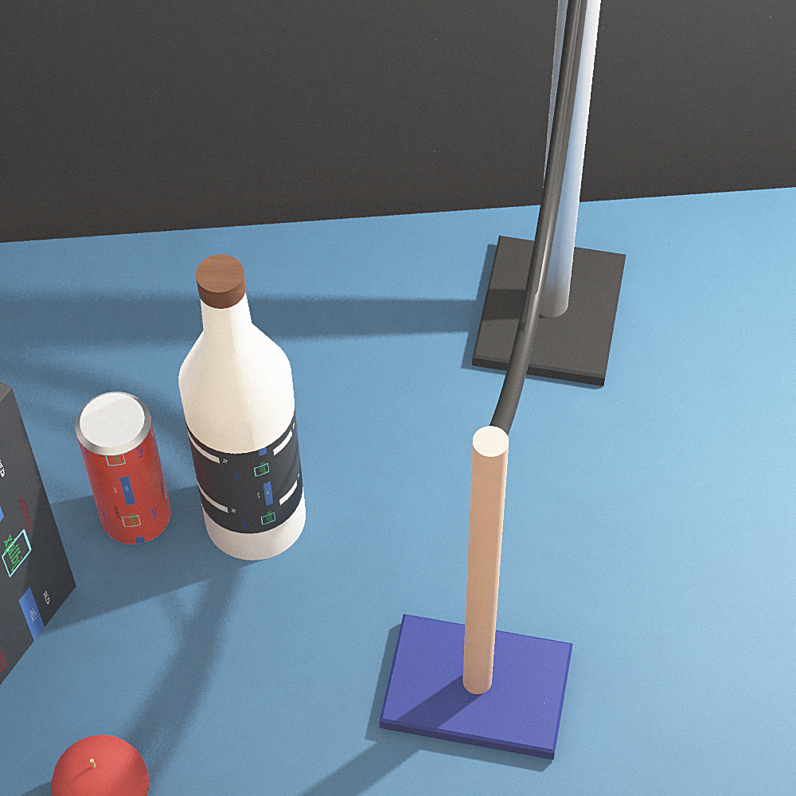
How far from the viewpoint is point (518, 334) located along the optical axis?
48.48 inches

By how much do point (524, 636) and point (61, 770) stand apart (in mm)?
337

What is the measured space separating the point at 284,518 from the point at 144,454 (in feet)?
0.386

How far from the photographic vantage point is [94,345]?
1.516 meters

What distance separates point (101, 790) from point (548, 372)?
48.4 centimetres

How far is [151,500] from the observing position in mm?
1372

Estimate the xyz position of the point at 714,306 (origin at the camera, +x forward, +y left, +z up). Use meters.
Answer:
(1.531, -0.257, 0.075)

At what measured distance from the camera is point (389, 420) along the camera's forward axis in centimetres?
147.3

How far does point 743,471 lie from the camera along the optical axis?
144.4 centimetres

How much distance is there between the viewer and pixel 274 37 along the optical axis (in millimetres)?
1478

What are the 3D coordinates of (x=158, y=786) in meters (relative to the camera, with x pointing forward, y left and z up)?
(1.308, 0.166, -0.269)

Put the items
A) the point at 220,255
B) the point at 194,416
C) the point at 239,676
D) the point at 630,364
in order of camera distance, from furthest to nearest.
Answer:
1. the point at 630,364
2. the point at 239,676
3. the point at 194,416
4. the point at 220,255

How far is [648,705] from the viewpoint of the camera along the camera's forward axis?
133.7cm

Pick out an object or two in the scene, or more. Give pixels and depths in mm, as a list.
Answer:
- bottle (241, 423): 1251 mm

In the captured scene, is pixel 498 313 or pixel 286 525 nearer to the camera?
pixel 286 525

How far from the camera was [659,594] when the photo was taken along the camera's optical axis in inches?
54.57

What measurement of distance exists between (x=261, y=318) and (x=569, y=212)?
0.280m
